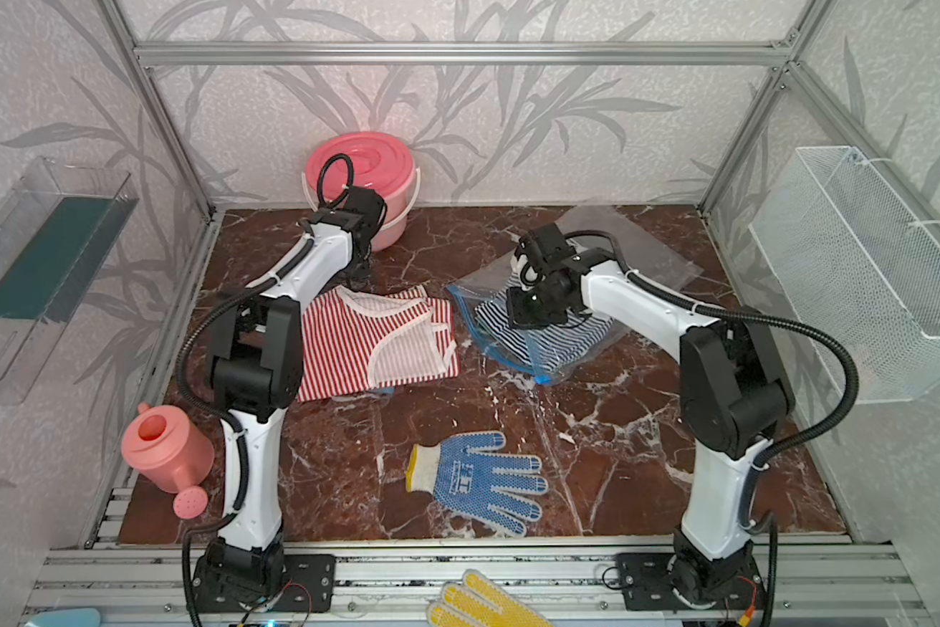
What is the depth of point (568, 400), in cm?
93.2
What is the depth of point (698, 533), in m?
0.641
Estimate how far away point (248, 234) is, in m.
1.185
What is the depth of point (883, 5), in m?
0.795
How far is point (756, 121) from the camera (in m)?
1.060
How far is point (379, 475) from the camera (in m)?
0.847
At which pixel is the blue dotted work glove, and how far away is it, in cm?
(466, 474), 84.6 cm
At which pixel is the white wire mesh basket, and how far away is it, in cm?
(909, 319), 61.5 cm
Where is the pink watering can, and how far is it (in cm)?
(162, 443), 76.5 cm
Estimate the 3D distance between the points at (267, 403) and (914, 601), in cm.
93.7
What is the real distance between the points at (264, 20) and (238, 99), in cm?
18.6
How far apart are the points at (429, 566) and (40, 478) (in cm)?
58.0
